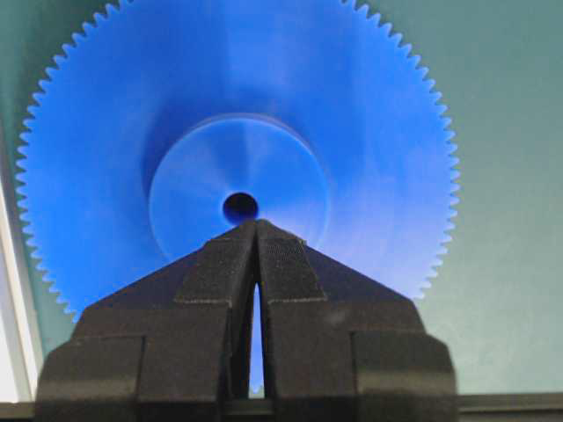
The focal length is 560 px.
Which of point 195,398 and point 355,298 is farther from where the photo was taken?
point 355,298

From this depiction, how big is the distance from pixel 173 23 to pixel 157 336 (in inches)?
4.88

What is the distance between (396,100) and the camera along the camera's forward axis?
7.53 inches

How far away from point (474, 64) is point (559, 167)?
0.172 ft

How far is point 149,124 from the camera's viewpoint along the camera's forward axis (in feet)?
0.624

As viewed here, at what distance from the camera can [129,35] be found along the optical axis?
0.600 feet

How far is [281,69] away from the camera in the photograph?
0.187 meters

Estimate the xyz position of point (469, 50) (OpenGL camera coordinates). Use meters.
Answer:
(0.070, 0.055, -0.197)

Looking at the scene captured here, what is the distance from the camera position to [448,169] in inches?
7.87

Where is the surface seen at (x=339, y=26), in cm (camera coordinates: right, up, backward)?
(2.2, 6.0, -18.5)

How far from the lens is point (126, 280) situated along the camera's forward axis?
0.674 ft

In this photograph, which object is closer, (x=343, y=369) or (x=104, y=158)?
(x=343, y=369)

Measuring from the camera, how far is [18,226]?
0.204m

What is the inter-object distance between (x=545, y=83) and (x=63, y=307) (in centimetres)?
20.0

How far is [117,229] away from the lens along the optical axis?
0.656ft

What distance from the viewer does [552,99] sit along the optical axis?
0.203m

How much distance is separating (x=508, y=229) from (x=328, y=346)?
154 mm

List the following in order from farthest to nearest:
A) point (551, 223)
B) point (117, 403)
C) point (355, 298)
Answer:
1. point (551, 223)
2. point (355, 298)
3. point (117, 403)

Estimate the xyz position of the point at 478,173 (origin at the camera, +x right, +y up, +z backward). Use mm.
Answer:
(78, 13, -210)

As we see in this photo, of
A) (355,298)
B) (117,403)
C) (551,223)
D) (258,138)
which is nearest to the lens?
(117,403)

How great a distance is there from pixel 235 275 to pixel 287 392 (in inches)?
1.59

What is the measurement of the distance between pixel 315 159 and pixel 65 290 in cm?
10.3
